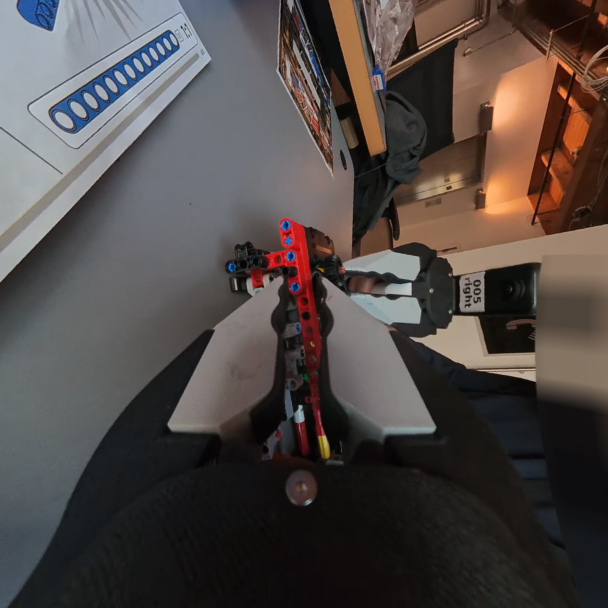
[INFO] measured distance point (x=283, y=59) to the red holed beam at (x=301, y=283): 0.29 m.
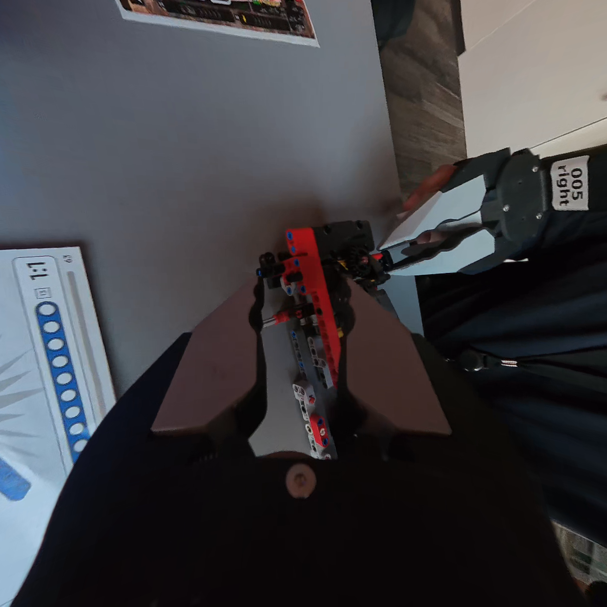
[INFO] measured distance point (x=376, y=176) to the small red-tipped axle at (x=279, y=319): 0.20 m.
